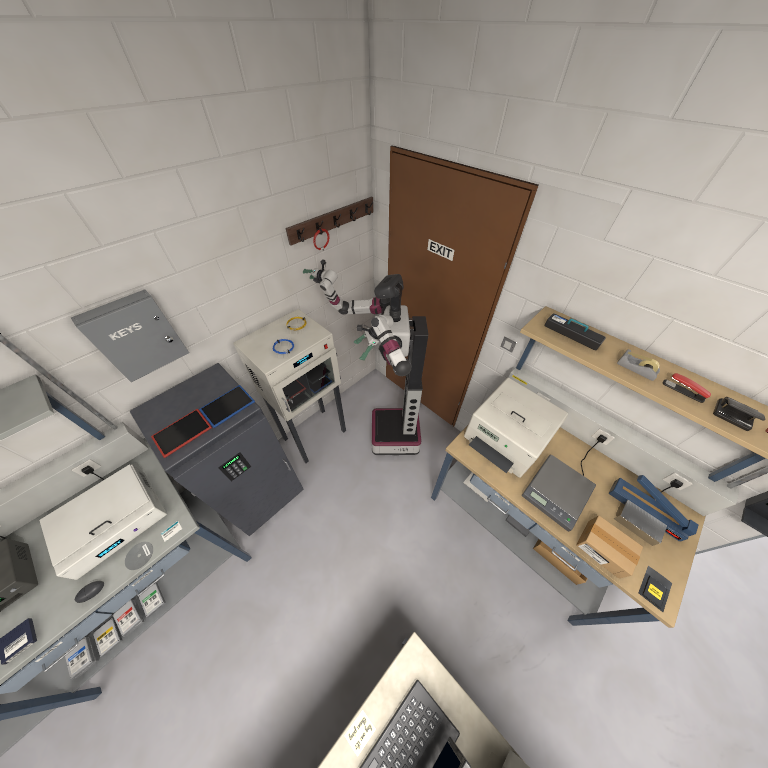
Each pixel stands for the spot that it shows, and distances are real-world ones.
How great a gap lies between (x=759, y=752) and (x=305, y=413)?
11.558 feet

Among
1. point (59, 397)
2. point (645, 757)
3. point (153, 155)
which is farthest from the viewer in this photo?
point (645, 757)

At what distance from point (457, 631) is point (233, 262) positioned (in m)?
2.631

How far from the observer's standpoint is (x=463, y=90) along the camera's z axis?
1.375 metres

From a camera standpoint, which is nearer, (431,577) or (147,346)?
(147,346)

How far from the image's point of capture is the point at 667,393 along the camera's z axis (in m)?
1.267

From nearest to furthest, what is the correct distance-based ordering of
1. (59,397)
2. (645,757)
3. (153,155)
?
(153,155)
(59,397)
(645,757)

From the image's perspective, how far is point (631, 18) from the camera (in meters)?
0.954

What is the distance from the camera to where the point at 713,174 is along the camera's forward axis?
1.010m

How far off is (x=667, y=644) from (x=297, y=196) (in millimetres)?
3563

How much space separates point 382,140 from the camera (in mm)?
1797

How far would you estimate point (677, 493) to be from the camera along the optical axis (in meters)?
1.605

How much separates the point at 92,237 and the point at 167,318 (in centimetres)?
44.0

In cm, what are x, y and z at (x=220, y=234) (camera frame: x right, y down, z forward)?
(-82.7, -75.7, 154.0)

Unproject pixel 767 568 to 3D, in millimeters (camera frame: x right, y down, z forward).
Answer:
(2786, 1340, 2211)

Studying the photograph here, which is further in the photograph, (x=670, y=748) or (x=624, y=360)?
(x=670, y=748)

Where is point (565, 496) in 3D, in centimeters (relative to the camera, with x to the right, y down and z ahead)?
(94.5, 58.6, 158.5)

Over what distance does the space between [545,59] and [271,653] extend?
3.262 m

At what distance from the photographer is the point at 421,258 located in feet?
6.787

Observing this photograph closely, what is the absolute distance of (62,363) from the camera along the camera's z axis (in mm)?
1363

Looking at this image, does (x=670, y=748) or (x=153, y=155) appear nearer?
(x=153, y=155)

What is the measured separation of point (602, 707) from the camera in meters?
1.759

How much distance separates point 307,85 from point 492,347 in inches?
68.25
